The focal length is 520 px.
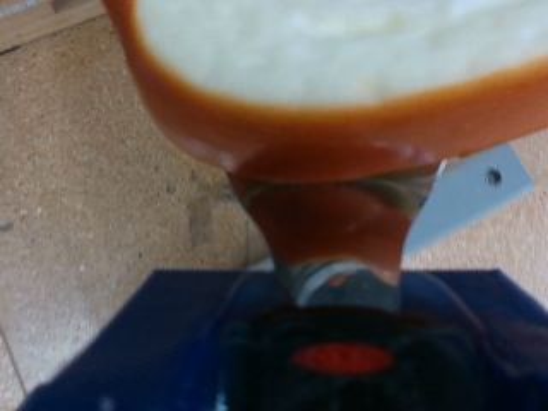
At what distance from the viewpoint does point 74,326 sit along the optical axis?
0.242 meters

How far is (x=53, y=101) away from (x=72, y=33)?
1.45 inches

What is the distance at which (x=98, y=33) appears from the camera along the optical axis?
10.47 inches

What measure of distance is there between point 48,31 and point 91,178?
0.253 feet

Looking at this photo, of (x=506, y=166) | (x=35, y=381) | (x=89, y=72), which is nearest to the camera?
(x=506, y=166)

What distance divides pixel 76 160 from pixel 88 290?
0.206 ft

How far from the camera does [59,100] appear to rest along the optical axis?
259 millimetres

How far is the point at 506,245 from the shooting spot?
0.884 feet

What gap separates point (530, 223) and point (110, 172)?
21.4cm

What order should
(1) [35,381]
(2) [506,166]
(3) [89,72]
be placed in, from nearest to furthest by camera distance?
(2) [506,166] < (1) [35,381] < (3) [89,72]

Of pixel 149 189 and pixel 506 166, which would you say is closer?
pixel 506 166

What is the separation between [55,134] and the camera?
256 millimetres

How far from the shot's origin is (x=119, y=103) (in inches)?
10.28

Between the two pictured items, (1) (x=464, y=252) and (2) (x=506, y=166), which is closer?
(2) (x=506, y=166)

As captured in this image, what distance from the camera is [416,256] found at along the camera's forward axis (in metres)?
0.264

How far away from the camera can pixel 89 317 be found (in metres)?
0.244

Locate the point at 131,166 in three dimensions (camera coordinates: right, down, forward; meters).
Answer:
(-0.074, -0.018, 0.257)

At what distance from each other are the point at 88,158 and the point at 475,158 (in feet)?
0.581

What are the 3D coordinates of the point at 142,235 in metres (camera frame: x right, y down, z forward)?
(-0.067, 0.015, 0.252)

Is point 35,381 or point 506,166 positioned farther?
point 35,381

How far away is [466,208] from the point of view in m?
0.208

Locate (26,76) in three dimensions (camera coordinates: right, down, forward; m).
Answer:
(-0.126, -0.063, 0.259)

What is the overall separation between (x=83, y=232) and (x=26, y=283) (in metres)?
0.034
